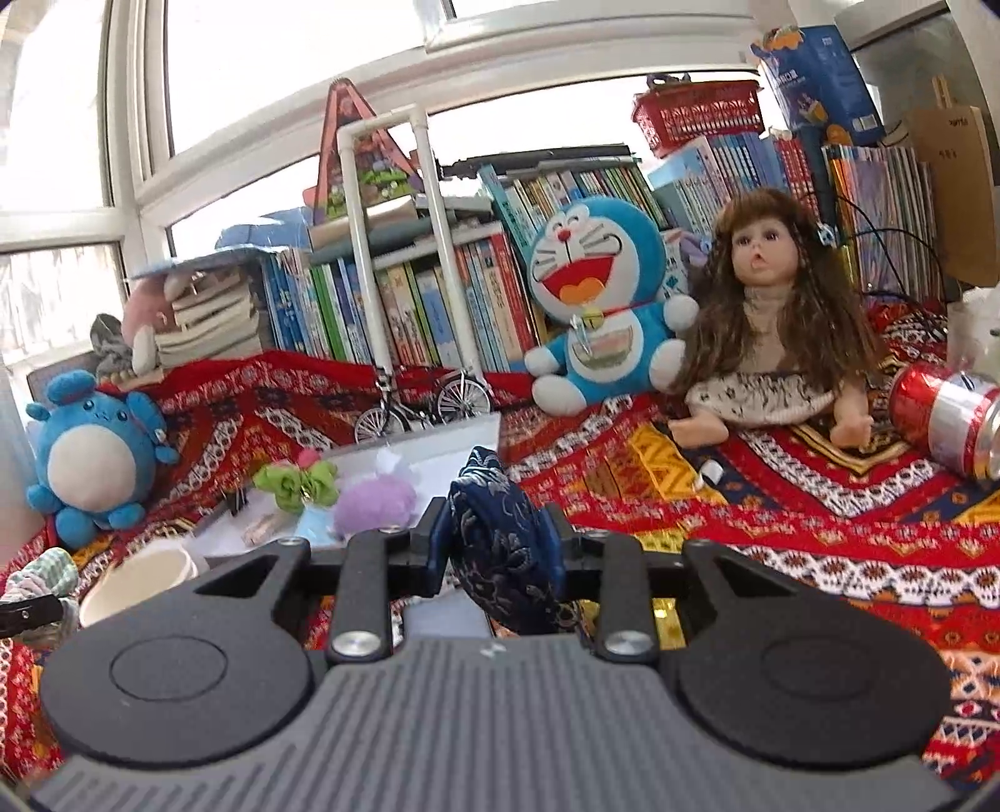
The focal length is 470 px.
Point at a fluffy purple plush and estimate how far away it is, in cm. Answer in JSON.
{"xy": [383, 500], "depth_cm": 35.5}
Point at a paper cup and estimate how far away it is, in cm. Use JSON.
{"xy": [144, 576], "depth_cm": 19.0}
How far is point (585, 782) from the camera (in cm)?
3.3
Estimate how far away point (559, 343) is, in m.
0.556
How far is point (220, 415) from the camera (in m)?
0.588
